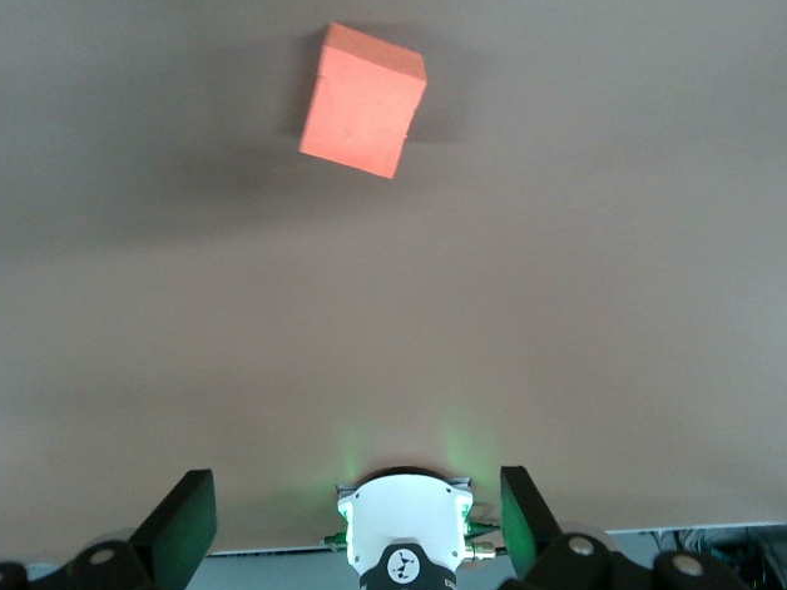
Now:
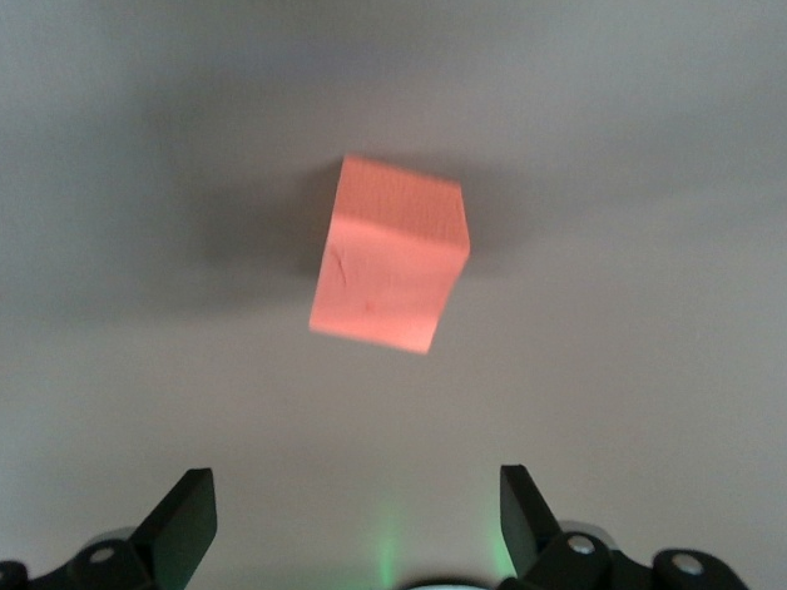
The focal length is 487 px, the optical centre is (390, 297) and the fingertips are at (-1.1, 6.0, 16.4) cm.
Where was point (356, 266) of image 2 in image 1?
[339, 93]
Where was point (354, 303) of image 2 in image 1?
[337, 129]
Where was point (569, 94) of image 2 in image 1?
out of view
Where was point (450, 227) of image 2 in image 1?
[413, 70]
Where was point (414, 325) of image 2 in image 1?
[383, 149]
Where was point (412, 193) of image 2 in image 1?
[384, 50]
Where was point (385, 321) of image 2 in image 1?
[361, 144]
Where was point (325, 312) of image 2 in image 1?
[314, 137]
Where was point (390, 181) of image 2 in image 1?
[367, 40]
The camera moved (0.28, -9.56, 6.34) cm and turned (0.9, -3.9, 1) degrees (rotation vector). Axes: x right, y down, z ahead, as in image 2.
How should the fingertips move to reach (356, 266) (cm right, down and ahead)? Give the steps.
Match in image 1: (339, 93)
Lens distortion: small
Corrected for the turn = (339, 93) rotated by (-0.9, 3.9, -1) degrees = (369, 104)
Parallax in y = 104 - 266 = -162 px
Pixels from centre = 104 - 297 = -193 px
Depth = (focal length * move down - pixels from centre * move ahead) / parallax = (487 * (-9.56) - (-193) * 6.34) / (-162) = (-4655.72 - (-1223.62)) / (-162) = -3432.1 / (-162) = 21.2 cm
Right of the camera = (x - centre x) * depth / focal length = (356 - 390) * 21.2 / 487 = -1.5 cm
Down from the camera = (y - centre y) * depth / focal length = (266 - 297) * 21.2 / 487 = -1.3 cm
From the fingertips = (right, down, depth) - fingertips = (-1.5, -1.3, 21.2) - (-1.1, 6.0, 16.4) = (-0.4, -7.3, 4.8) cm
If I closed now, would that point be between the fingertips? no
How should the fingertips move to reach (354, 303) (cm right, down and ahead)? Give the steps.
Match in image 1: (337, 129)
Lens distortion: small
Corrected for the turn = (337, 129) rotated by (-0.9, 3.9, -1) degrees = (368, 139)
Parallax in y = 139 - 303 = -164 px
Pixels from centre = 139 - 297 = -158 px
Depth = (focal length * move down - pixels from centre * move ahead) / parallax = (487 * (-9.56) - (-158) * 6.34) / (-164) = (-4655.72 - (-1001.72)) / (-164) = -3654 / (-164) = 22.3 cm
Right of the camera = (x - centre x) * depth / focal length = (354 - 390) * 22.3 / 487 = -1.6 cm
Down from the camera = (y - centre y) * depth / focal length = (303 - 297) * 22.3 / 487 = 0.3 cm
From the fingertips = (right, down, depth) - fingertips = (-1.6, 0.3, 22.3) - (-1.1, 6.0, 16.4) = (-0.5, -5.7, 5.9) cm
If I closed now, would that point be between the fingertips? no
